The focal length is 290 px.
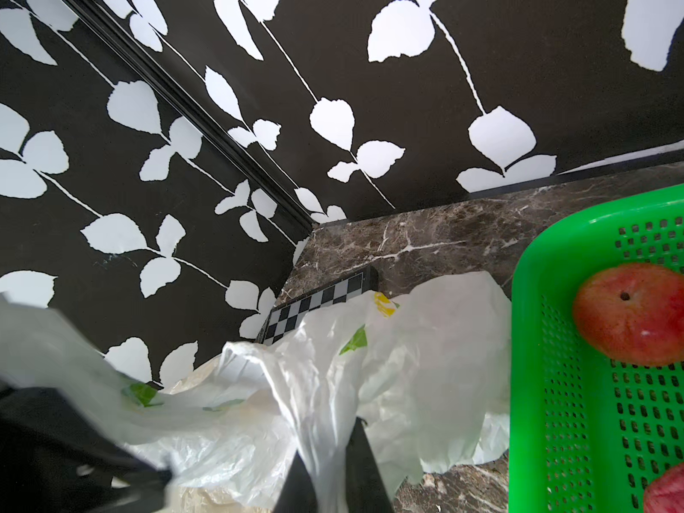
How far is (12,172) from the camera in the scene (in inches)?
18.73

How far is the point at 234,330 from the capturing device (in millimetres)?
715

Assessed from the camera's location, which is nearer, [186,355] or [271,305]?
[186,355]

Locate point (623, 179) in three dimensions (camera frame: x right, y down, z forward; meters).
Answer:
(0.319, -0.081, 0.340)

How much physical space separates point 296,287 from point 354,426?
624 mm

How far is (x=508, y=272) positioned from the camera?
366 mm

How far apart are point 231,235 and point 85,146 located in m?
0.317

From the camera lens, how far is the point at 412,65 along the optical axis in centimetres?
39.3

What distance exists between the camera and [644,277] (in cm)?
22.1

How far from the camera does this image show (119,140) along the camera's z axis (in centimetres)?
57.5

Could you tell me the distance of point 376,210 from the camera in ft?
2.224

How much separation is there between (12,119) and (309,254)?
23.35 inches

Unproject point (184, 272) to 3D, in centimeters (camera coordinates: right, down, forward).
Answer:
(-36.2, 3.4, 64.6)

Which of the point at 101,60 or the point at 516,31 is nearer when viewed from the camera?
the point at 516,31

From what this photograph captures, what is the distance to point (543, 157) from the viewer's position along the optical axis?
418 millimetres

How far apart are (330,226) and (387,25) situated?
460 millimetres

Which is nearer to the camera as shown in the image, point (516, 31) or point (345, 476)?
point (345, 476)
